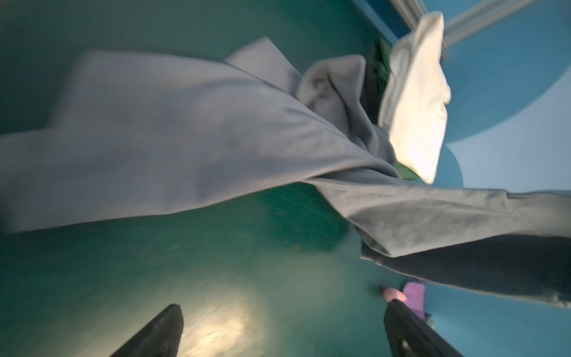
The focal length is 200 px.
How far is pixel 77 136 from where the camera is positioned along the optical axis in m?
0.13

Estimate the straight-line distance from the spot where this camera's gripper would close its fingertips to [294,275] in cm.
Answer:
16.1

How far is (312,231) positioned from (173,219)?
171mm

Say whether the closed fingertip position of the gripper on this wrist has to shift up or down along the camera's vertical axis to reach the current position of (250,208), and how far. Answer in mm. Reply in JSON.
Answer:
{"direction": "up", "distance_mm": 29}

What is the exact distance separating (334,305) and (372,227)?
0.14m

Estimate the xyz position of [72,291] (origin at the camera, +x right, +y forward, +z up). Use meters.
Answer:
(-0.135, 0.127, -0.063)

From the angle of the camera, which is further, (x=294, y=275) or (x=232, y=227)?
(x=294, y=275)

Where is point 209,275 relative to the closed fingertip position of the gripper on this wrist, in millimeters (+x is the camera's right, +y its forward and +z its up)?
(-66, 88, -24)

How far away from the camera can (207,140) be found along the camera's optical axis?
18.3 cm

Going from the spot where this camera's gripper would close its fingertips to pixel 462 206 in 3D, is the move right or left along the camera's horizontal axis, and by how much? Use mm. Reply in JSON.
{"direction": "right", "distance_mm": 161}

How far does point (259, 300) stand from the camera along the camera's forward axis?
0.21 m

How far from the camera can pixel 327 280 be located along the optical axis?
284 millimetres

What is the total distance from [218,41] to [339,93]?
0.16 meters

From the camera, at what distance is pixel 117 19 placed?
6.00 inches

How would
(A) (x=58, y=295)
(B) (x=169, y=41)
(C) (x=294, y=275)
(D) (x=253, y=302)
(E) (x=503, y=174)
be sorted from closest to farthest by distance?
1. (A) (x=58, y=295)
2. (B) (x=169, y=41)
3. (D) (x=253, y=302)
4. (C) (x=294, y=275)
5. (E) (x=503, y=174)

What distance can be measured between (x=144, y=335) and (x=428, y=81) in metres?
0.48

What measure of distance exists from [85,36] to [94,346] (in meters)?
0.20

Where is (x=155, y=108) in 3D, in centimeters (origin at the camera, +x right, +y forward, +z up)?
(-10.4, 16.3, 5.9)

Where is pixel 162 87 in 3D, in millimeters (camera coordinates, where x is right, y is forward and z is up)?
(-101, 167, 78)

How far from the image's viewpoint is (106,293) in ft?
0.45

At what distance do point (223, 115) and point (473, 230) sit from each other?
25.1cm

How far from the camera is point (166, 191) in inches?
6.39

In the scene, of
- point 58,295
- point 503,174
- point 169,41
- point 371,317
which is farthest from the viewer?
point 503,174

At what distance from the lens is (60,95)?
0.13 meters

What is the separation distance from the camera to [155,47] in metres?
0.17

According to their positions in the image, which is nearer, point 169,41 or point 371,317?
point 169,41
